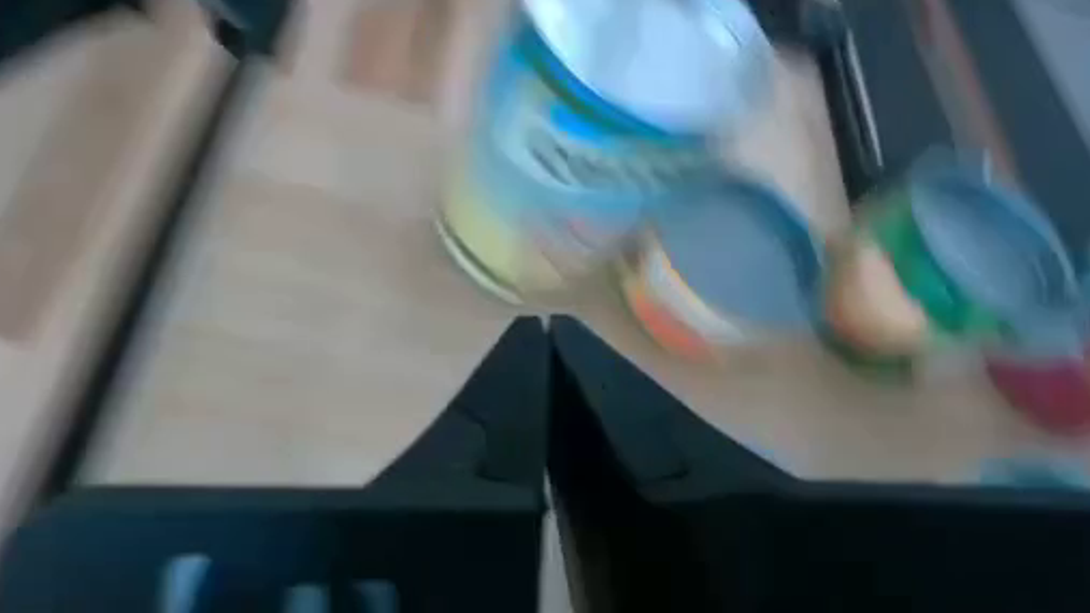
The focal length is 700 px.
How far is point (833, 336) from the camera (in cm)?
25.0
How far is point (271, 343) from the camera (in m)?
0.20
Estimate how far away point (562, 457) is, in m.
0.08
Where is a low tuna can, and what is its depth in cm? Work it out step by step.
Position in the image: (719, 272)
Edge pixels: (622, 284), (818, 243)
Size in the image = √((818 − 622)² + (284 − 243)²) = 200 px
True size ≈ 6.2 cm
Distance from the camera = focal length × true size ÷ size in the image = 700 × 6.2 ÷ 200 = 21.7 cm
